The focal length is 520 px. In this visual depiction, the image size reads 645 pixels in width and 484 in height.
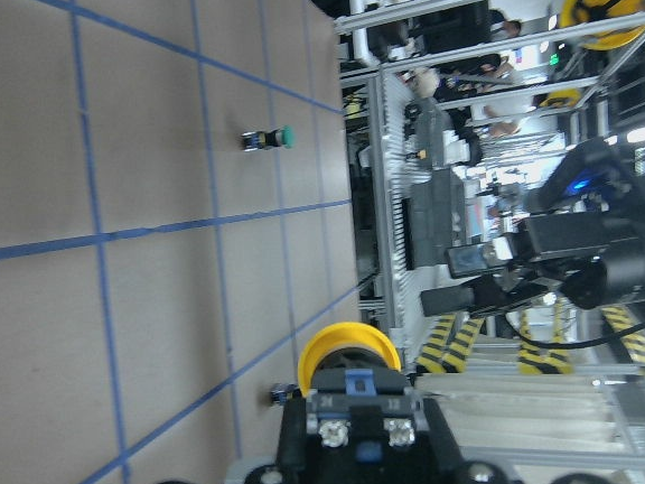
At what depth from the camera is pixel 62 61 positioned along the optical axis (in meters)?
0.52

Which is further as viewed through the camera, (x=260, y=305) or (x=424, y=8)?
(x=424, y=8)

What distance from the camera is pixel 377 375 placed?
0.15 m

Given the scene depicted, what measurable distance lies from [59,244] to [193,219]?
23.1 centimetres

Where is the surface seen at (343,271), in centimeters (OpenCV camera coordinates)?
(5.4, 7.7, 134.5)

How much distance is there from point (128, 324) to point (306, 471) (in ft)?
1.69

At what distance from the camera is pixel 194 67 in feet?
2.44

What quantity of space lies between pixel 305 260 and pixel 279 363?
24.1 centimetres

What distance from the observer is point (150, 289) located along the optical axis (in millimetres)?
622

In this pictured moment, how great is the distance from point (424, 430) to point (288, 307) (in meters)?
0.89

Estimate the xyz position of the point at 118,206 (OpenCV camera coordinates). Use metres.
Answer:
(-0.229, -0.039, 0.579)

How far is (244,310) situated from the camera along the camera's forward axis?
0.84 meters

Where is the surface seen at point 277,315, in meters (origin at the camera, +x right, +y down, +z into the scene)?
(-0.083, 0.135, 0.954)

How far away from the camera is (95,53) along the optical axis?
564 mm

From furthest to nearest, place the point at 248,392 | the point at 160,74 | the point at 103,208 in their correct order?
the point at 248,392
the point at 160,74
the point at 103,208

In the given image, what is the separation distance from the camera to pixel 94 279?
1.769ft

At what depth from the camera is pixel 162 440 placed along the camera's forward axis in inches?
24.63

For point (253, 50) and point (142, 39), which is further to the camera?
point (253, 50)

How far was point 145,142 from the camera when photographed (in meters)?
0.63

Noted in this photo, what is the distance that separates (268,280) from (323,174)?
40.6cm

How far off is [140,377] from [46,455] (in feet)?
0.46

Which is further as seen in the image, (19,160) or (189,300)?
(189,300)

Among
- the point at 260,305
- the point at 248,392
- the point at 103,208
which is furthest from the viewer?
the point at 260,305
